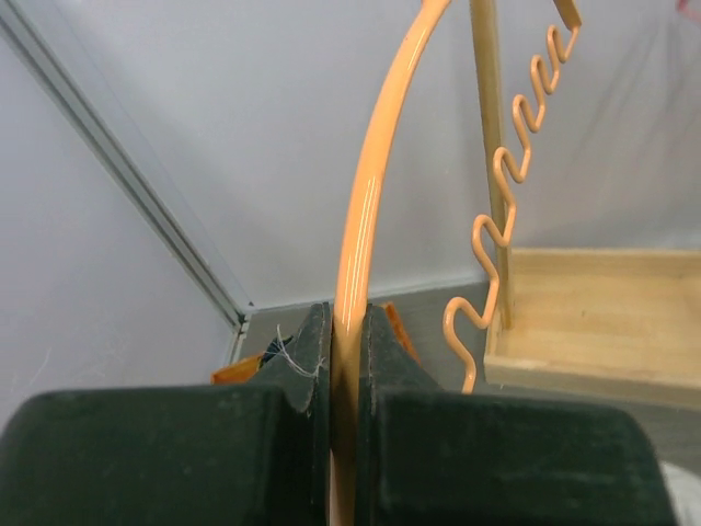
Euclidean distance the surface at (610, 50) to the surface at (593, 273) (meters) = 0.346
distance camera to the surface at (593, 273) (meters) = 0.713
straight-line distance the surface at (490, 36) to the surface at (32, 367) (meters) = 0.605
